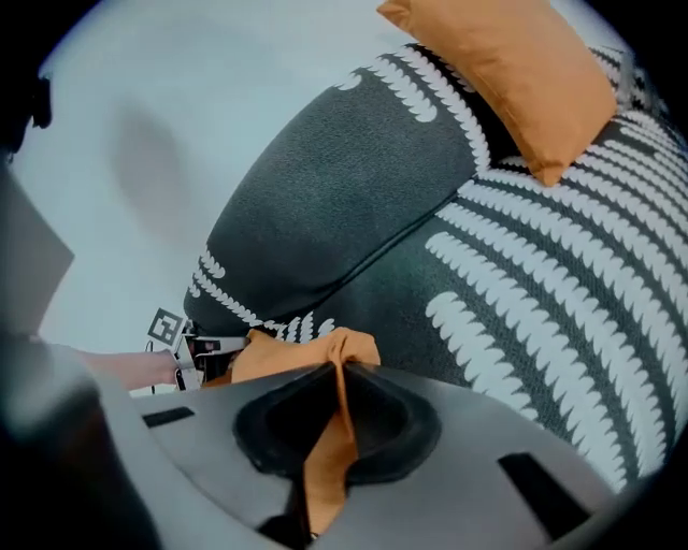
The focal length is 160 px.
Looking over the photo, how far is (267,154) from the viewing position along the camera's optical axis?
0.259 meters

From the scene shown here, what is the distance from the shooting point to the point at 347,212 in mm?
297

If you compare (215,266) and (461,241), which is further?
(215,266)

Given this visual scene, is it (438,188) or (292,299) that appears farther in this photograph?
(292,299)

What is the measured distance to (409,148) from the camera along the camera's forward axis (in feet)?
0.768

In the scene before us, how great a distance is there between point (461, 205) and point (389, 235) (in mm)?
154

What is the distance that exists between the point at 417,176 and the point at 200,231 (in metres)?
0.541

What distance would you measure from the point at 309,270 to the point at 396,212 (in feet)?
0.725

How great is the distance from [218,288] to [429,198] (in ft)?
1.834

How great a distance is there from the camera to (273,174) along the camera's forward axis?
0.266 meters

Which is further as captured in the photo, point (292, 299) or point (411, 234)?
point (292, 299)

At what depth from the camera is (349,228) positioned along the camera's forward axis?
0.313 metres

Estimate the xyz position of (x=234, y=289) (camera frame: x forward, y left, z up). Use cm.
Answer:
(38.5, 29.0, -3.0)

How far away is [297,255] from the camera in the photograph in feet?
1.116

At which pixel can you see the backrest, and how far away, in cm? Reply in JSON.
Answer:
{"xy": [344, 205], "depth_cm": 29.0}

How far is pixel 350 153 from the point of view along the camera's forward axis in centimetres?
24.3

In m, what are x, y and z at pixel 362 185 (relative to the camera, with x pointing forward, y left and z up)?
(0.271, -0.034, 0.169)

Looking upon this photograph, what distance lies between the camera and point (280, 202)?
288mm
